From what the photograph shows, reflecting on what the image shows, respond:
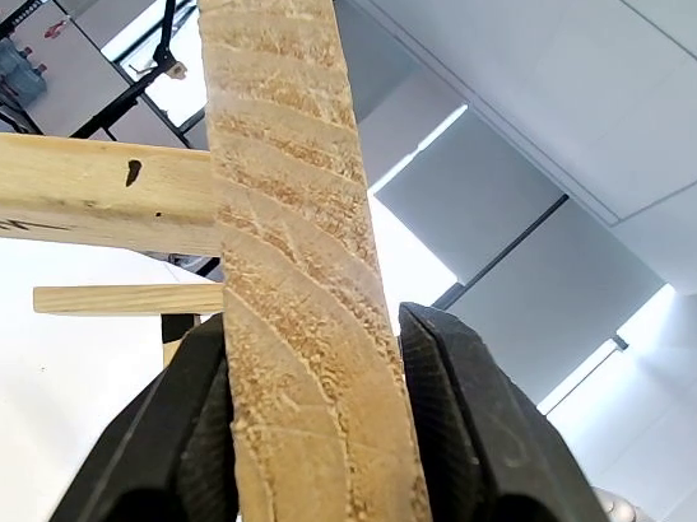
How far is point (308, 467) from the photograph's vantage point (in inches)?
2.30

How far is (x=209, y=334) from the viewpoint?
69mm

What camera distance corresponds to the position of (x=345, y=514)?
5.9cm

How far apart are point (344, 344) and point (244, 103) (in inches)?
2.14

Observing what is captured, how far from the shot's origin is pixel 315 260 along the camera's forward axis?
68 millimetres

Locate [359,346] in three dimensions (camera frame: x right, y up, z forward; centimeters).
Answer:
(0.2, -1.4, 6.3)

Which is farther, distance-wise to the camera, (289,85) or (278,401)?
(289,85)

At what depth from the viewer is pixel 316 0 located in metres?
0.09

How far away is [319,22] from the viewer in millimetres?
90

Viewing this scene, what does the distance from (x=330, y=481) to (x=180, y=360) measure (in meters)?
0.03

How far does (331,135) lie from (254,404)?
53 millimetres

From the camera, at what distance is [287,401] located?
59 millimetres

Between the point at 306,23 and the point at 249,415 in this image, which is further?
the point at 306,23

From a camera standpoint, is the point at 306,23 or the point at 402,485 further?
the point at 306,23

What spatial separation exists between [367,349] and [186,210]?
0.221 ft

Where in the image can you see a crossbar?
(114, 298)

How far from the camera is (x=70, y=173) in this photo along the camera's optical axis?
99 mm

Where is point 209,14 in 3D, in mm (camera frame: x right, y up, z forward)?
(-31, 56, 90)
